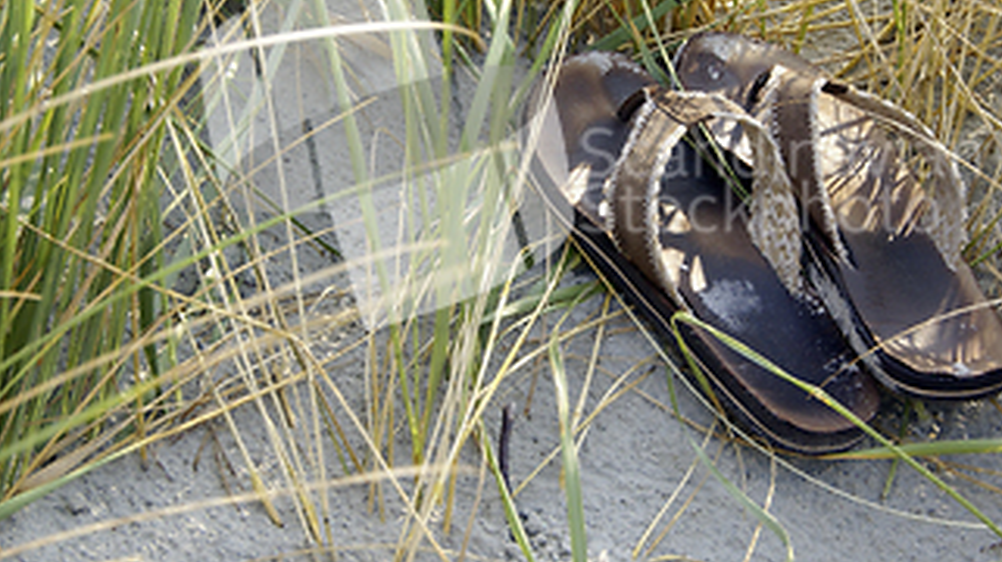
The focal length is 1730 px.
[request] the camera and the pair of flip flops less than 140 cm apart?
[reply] Yes
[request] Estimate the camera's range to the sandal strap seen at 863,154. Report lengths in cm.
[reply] I'd estimate 93.2 cm.
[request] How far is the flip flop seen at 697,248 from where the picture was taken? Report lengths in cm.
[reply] 89.2 cm from the camera.
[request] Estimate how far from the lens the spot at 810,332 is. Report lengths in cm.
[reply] Its depth is about 86.0 cm.
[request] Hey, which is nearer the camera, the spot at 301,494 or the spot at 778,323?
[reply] I'd say the spot at 301,494.
